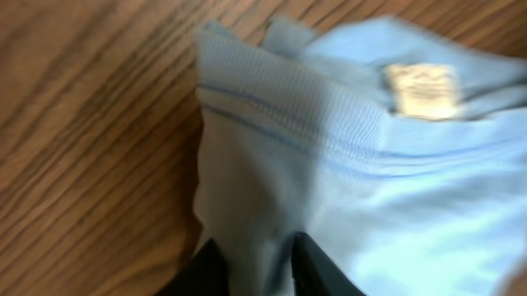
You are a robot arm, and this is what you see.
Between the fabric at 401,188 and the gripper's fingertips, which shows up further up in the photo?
the fabric at 401,188
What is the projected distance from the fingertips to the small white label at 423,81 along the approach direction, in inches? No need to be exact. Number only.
3
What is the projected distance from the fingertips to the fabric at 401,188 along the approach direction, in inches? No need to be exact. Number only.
2
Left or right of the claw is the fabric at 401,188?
right
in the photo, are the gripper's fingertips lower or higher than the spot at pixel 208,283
higher
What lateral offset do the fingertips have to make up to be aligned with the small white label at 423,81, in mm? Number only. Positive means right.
83
